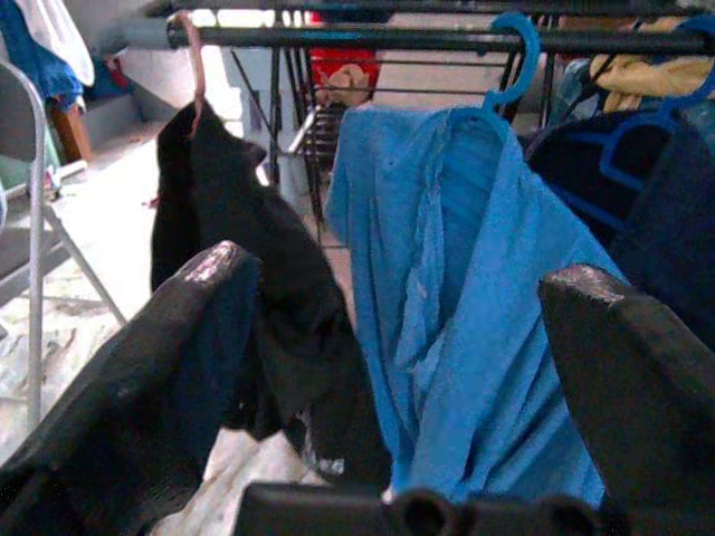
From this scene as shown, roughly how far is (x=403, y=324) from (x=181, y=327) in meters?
0.407

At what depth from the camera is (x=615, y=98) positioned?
2.537 ft

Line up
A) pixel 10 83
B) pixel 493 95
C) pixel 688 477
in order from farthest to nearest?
1. pixel 10 83
2. pixel 493 95
3. pixel 688 477

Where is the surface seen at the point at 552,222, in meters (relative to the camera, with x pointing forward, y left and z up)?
(0.344, -0.149, 0.030)

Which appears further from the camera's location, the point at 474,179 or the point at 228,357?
the point at 474,179

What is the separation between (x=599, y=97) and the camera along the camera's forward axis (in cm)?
82.7

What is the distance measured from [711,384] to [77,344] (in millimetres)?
1336

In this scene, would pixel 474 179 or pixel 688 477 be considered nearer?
pixel 688 477

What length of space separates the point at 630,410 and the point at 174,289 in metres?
0.077

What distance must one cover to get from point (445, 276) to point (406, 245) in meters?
0.052

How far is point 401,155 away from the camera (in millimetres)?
415

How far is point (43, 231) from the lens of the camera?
2.739ft

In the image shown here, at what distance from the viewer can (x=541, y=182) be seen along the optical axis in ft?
1.125

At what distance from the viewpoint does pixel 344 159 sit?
1.573 feet

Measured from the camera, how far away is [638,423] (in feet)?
0.232

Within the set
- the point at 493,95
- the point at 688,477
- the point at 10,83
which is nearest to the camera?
the point at 688,477

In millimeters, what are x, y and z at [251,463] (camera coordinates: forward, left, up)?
(888, 209, -399)

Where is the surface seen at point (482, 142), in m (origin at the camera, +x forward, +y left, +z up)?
(0.374, -0.103, 0.100)

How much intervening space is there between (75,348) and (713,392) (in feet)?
4.342

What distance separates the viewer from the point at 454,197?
400 millimetres

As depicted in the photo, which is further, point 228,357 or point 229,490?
point 229,490

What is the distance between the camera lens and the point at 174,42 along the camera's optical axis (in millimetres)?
352

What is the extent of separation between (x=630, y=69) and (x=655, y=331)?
0.864 meters
